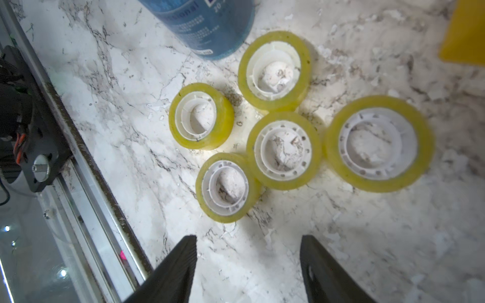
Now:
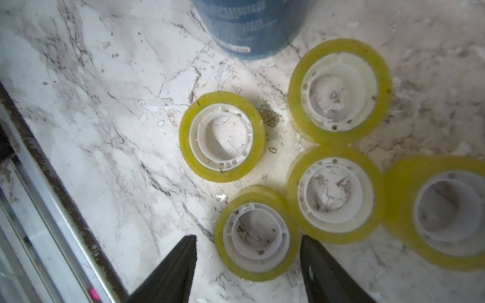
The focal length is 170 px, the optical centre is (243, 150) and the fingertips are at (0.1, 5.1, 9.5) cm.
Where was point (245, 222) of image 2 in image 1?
[224, 184]
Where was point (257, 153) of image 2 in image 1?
[221, 123]
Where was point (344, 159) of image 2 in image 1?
[285, 121]
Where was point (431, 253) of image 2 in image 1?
[369, 185]
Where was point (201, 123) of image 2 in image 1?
[183, 109]
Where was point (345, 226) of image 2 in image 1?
[296, 174]
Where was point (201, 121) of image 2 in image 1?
[183, 108]
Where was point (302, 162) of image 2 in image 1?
[255, 128]
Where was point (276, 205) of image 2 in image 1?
[237, 161]
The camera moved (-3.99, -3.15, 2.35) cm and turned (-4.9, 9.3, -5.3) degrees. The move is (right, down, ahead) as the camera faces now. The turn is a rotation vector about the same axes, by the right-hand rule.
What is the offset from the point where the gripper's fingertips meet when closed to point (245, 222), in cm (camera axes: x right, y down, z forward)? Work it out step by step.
Match in image 1: (224, 184)
Lens distortion: small
Without the rotation = (224, 184) rotated by (4.9, -9.3, 5.3) degrees = (193, 167)
Parallax in y = 167 - 222 = -55 px
Pixels from centre = 167 - 150 = 17 px
Depth = (focal length × move down - pixels from centre × move ahead) / parallax = (170 × (-3.15) - 17 × 2.35) / (-55) = (-535.5 - 39.95) / (-55) = -575.45 / (-55) = 10.5 cm
Right of the camera ≈ 0.2 cm
Down from the camera ≈ 4.2 cm
From the fingertips = (right, down, depth) - fingertips = (0.2, 4.2, 10.5) - (0.1, 5.1, 9.5) = (0.1, -0.9, 1.0) cm
Would closing now pinch that exact spot? maybe
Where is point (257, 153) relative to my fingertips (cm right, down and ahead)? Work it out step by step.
Match in image 1: (221, 123)
Lens distortion: small
Without the rotation = (221, 123) rotated by (4.9, -9.3, 5.3) degrees = (195, 103)
Parallax in x = 195 - 257 = -62 px
Pixels from centre = 195 - 243 = -48 px
Depth = (focal length × move right - pixels from centre × move ahead) / parallax = (170 × (-3.99) - (-48) × 2.35) / (-62) = (-678.3 - (-112.8)) / (-62) = -565.5 / (-62) = 9.1 cm
Right of the camera = (x - centre x) × depth / focal length = (257 - 243) × 9.1 / 170 = 0.7 cm
Down from the camera = (y - centre y) × depth / focal length = (153 - 150) × 9.1 / 170 = 0.2 cm
From the fingertips = (right, down, depth) - fingertips = (0.7, 0.2, 9.1) - (0.1, 5.1, 9.5) = (0.6, -4.9, -0.4) cm
Would closing now pinch that exact spot? no
